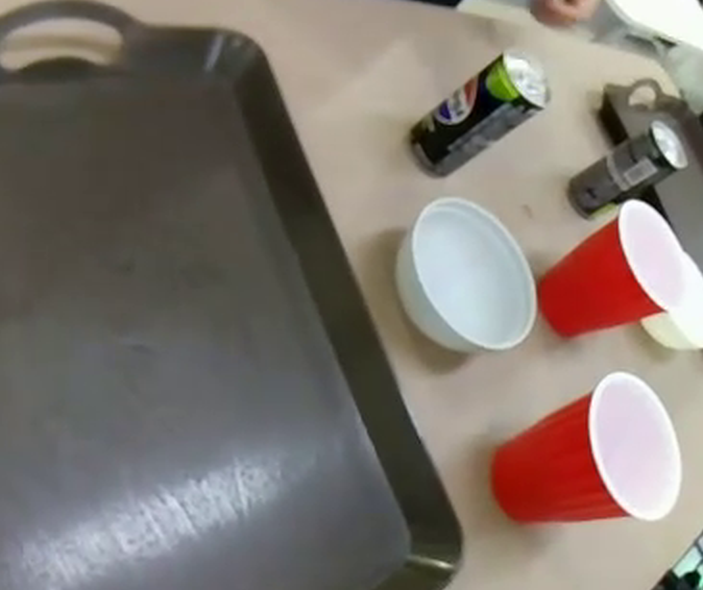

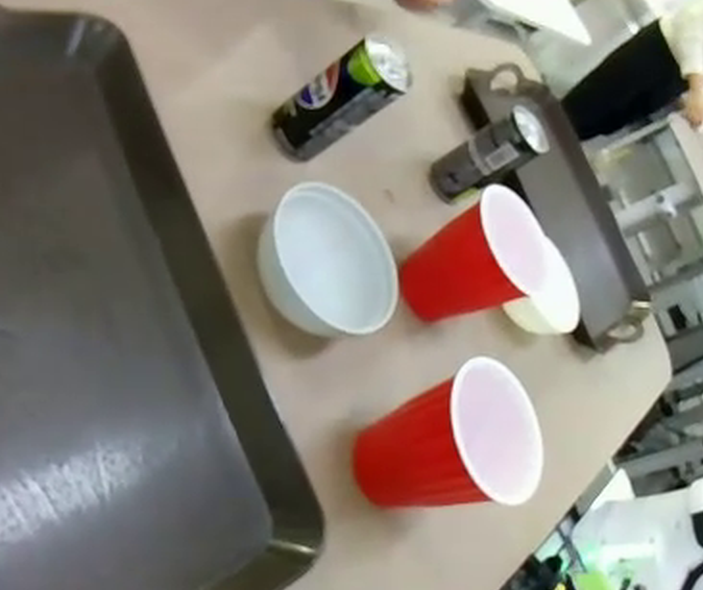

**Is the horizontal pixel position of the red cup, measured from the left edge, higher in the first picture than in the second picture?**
yes

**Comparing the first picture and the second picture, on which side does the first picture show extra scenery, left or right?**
left

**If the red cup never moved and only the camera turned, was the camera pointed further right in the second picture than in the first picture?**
yes

